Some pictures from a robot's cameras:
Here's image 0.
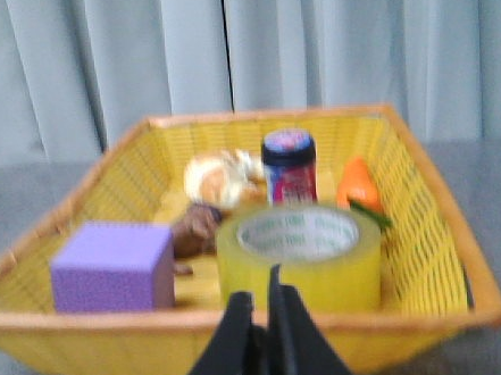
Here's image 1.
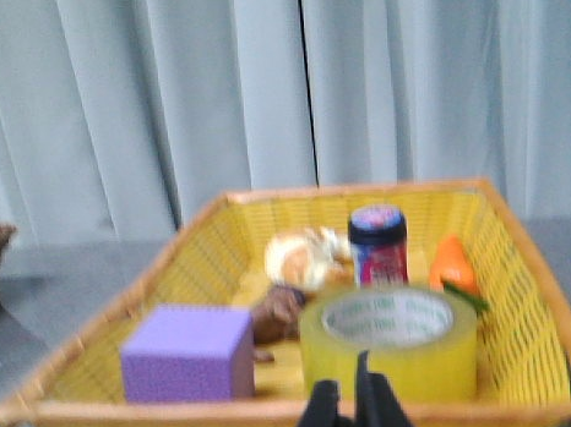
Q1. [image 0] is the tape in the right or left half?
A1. Right.

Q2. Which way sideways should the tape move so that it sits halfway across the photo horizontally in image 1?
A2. Left.

